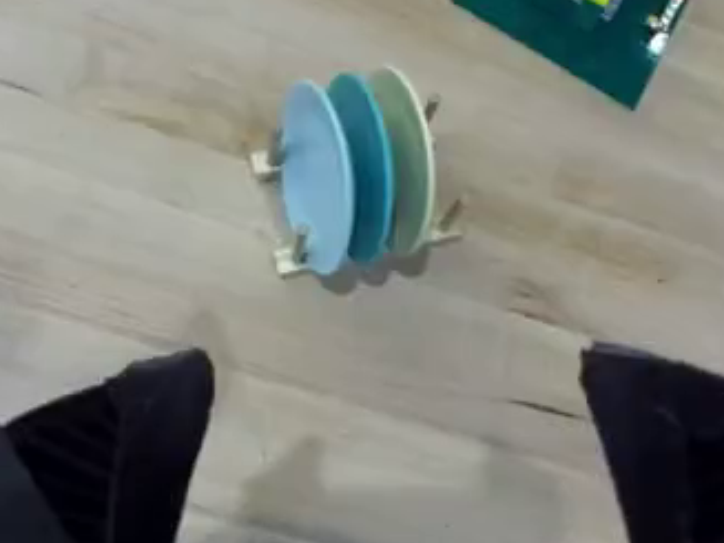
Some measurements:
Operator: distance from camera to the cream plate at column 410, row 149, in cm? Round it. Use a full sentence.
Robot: The distance from the camera to the cream plate at column 410, row 149 is 46 cm.
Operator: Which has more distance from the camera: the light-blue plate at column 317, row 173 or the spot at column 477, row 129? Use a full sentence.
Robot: As for the spot at column 477, row 129 and the light-blue plate at column 317, row 173, the farther away is the spot at column 477, row 129.
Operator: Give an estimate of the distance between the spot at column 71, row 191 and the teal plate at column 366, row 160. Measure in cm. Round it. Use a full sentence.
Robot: Going straight from the spot at column 71, row 191 to the teal plate at column 366, row 160 covers 20 cm.
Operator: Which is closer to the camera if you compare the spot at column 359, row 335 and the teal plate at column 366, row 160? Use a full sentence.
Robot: The nearer to the camera, of the spot at column 359, row 335 and the teal plate at column 366, row 160, is the teal plate at column 366, row 160.
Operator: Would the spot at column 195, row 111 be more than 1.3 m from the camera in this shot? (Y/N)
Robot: N.
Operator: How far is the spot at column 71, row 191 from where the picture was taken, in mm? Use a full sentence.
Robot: In this image, the depth of the spot at column 71, row 191 is roughly 527 mm.
